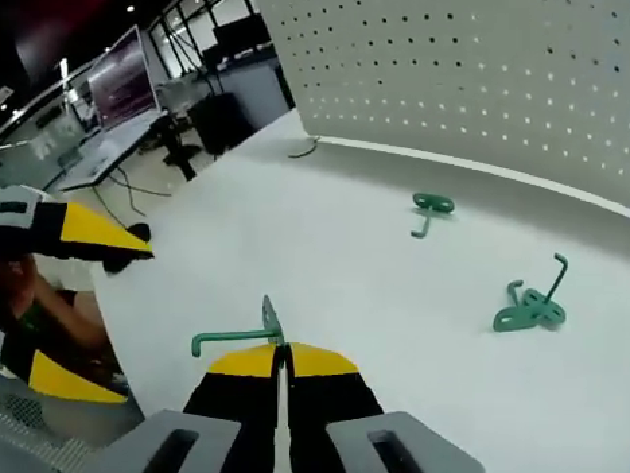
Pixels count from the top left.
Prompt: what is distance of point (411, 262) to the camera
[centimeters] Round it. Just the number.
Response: 24

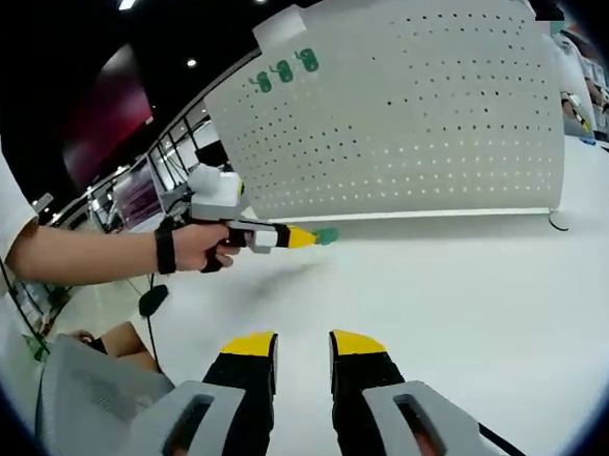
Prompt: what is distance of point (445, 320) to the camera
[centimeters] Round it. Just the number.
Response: 18

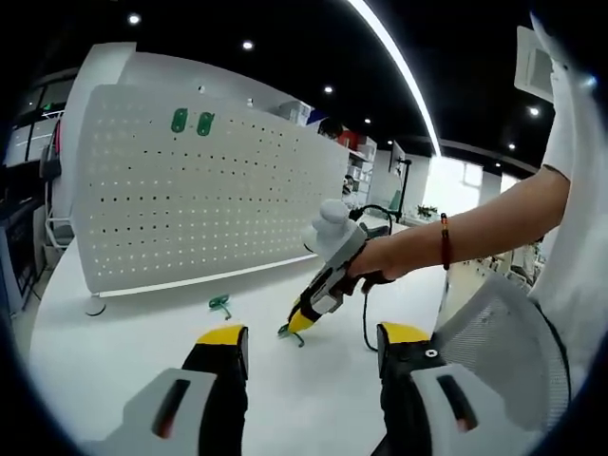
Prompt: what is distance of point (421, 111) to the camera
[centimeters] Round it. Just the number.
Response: 249

